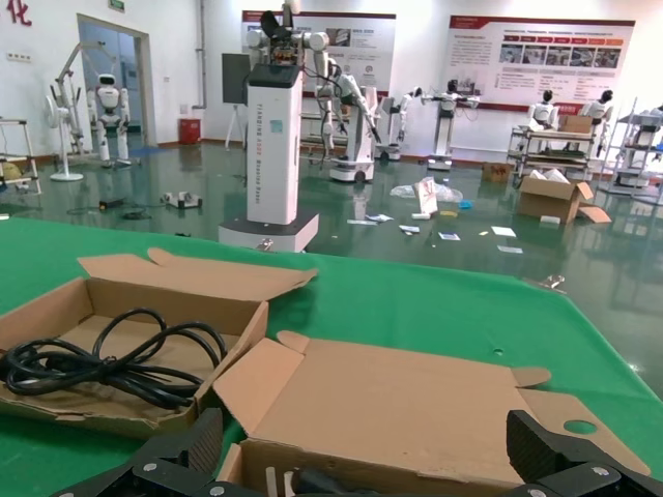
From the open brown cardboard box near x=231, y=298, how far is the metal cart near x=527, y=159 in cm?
632

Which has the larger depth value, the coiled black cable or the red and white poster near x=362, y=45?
red and white poster

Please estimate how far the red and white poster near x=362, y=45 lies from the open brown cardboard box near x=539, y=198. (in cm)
378

